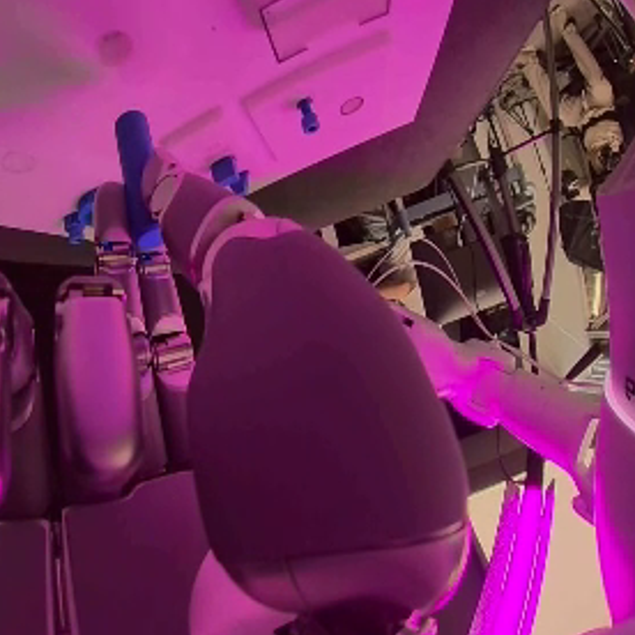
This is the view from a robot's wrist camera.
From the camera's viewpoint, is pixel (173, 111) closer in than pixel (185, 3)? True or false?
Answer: false
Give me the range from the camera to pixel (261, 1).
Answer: Looks like 109 millimeters.
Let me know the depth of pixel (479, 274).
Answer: 1451 millimeters, roughly.
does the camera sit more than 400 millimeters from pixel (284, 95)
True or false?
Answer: false
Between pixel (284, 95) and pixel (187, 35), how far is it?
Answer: The distance is about 88 millimeters.
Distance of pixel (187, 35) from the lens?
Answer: Approximately 122 millimeters.
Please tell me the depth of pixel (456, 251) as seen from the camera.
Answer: Depth: 1474 millimeters.
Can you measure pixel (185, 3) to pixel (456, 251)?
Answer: It's about 1562 millimeters.
